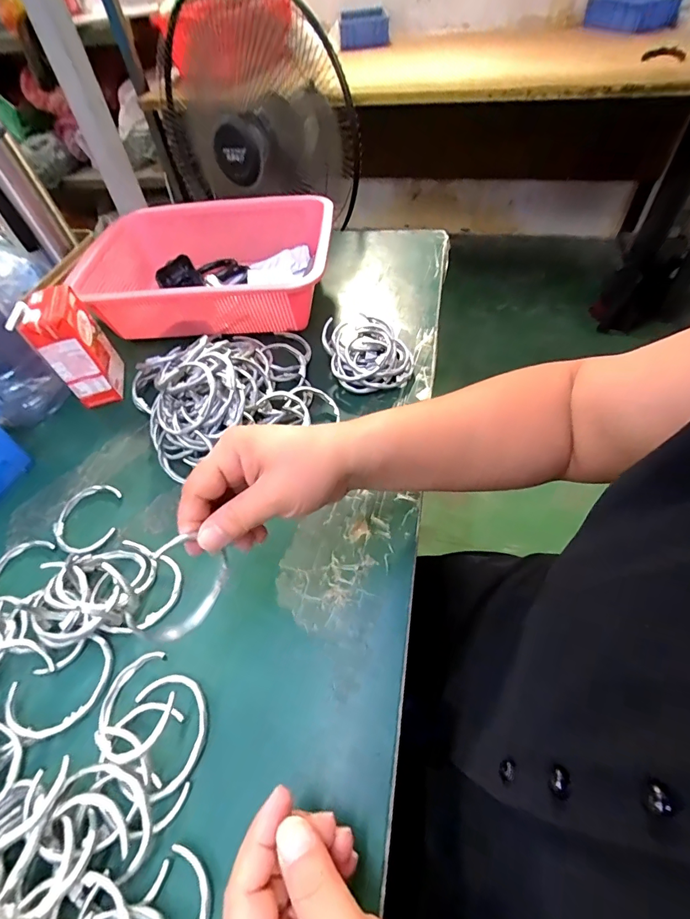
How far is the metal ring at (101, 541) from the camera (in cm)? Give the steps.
Endpoints: (87, 487), (87, 554)
Real span ≈ 6.0 cm
Apparent span = 554 − 487 = 67 px
Focal length ≈ 420 px
Depth = focal length × real span ÷ apparent span = 420 × 6.0 ÷ 67 = 37.6 cm
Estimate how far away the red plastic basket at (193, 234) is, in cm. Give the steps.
Endpoints: (68, 275), (326, 263)
Real span ≈ 32.8 cm
Apparent span = √((326 − 68)² + (275 − 263)²) = 258 px
Depth = focal length × real span ÷ apparent span = 420 × 32.8 ÷ 258 = 53.4 cm
